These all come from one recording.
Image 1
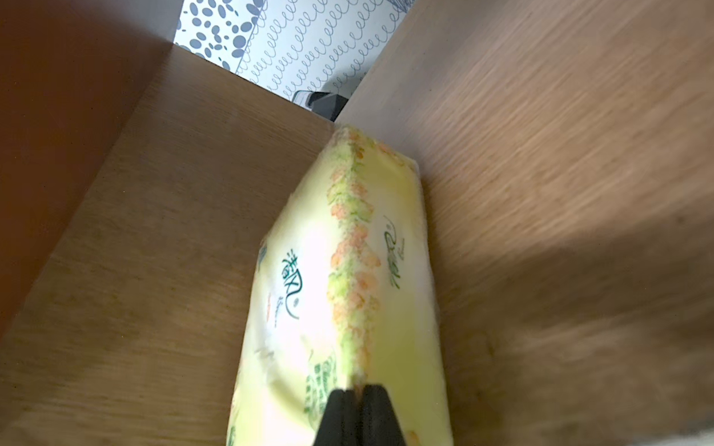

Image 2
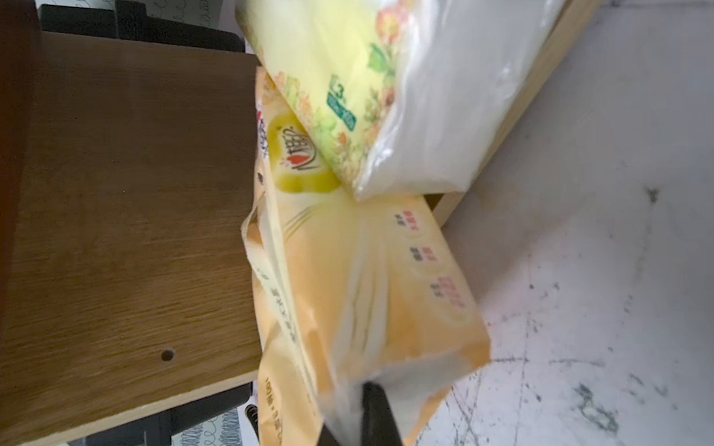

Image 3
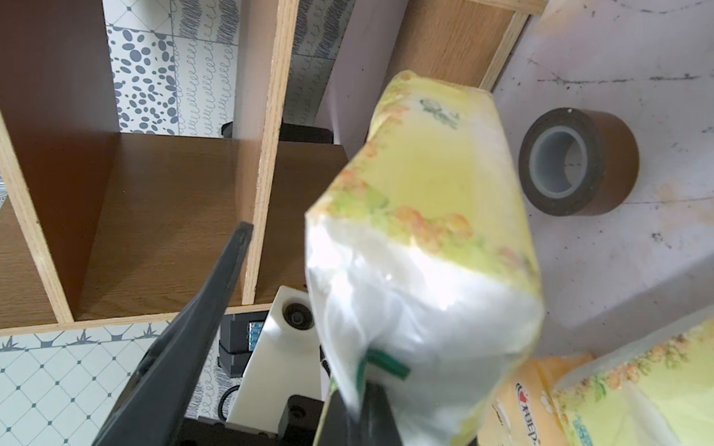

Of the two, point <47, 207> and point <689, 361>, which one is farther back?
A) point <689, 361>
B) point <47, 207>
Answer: B)
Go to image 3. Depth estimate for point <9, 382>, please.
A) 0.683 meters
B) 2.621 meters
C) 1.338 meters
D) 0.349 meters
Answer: A)
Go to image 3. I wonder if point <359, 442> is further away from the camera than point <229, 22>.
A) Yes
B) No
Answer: B)
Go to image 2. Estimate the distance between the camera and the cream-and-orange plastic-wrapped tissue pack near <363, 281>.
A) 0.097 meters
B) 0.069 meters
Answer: A)
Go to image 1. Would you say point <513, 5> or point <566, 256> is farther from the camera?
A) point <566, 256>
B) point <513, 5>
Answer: B)
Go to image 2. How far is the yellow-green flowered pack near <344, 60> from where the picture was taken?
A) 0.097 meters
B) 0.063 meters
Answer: A)
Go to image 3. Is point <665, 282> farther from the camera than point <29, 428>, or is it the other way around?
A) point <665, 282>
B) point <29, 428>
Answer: B)
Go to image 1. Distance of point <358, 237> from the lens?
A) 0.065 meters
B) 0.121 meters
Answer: B)
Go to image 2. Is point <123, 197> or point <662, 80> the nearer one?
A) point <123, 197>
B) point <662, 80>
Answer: B)
